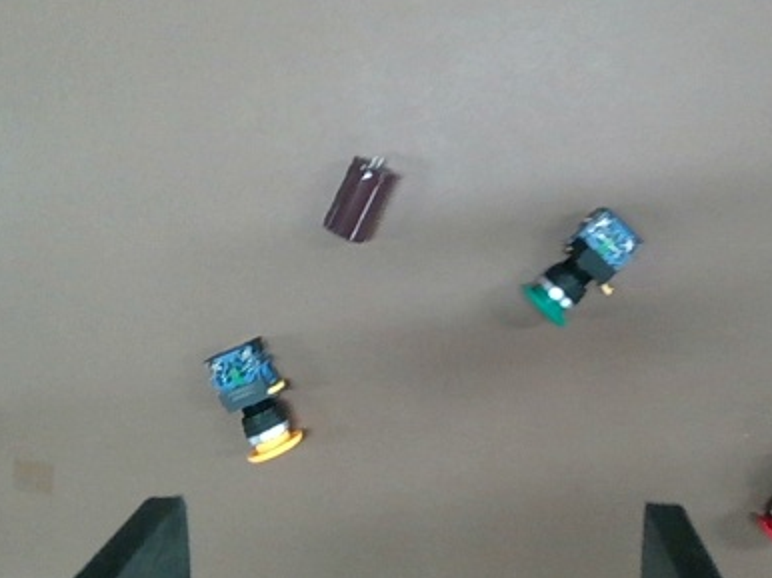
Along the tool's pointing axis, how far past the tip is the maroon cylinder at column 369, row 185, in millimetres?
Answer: Approximately 344 mm.
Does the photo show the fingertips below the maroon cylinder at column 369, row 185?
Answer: Yes.
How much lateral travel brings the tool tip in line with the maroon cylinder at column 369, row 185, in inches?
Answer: Something like 2.1 in left.
